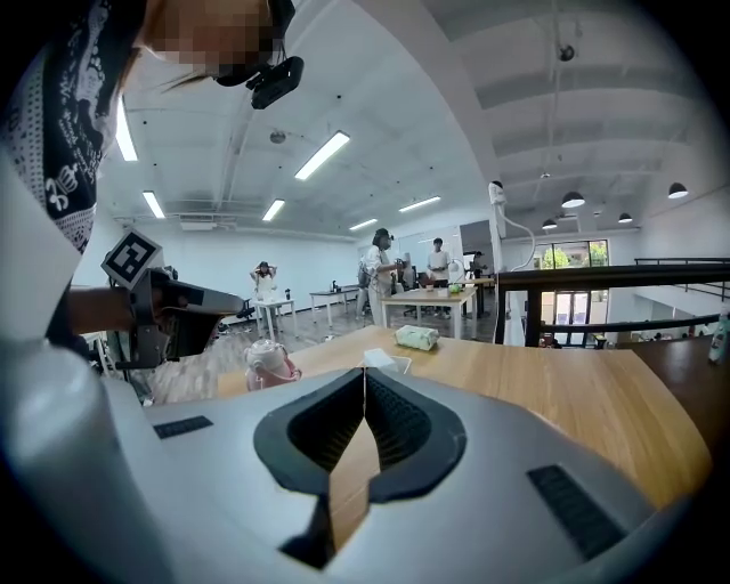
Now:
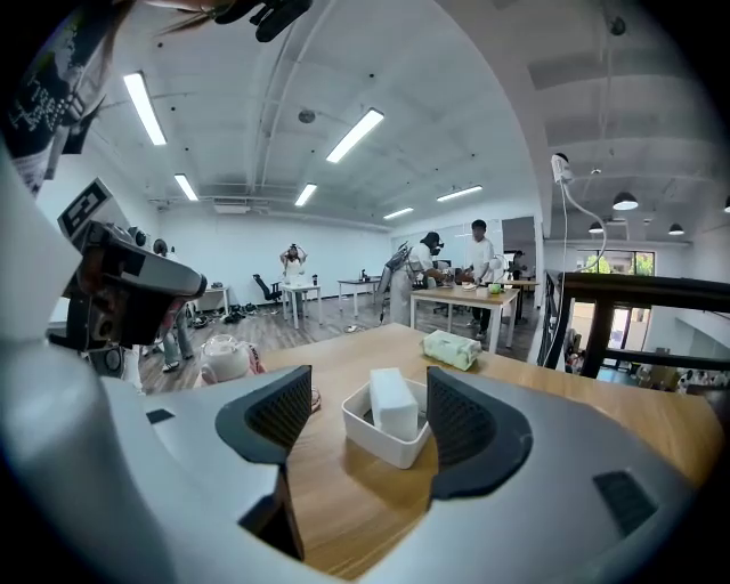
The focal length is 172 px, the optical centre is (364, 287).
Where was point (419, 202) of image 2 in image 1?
[382, 213]
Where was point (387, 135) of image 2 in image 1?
[352, 152]
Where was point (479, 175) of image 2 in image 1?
[437, 186]
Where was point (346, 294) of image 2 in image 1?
[318, 306]
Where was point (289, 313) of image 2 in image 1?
[263, 329]
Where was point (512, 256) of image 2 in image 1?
[472, 256]
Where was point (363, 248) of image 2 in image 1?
[330, 259]
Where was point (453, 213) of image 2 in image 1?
[414, 222]
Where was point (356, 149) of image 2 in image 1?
[322, 165]
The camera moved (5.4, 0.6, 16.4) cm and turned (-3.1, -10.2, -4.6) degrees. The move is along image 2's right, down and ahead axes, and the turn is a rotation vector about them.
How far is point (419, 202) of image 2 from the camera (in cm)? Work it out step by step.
Match in image 1: (382, 213)
Lens distortion: too large to triangulate
Depth by eye ≈ 568.1 cm
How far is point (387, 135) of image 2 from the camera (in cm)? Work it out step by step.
Match in image 1: (352, 152)
Lens distortion: too large to triangulate
Depth by eye ≈ 275.1 cm
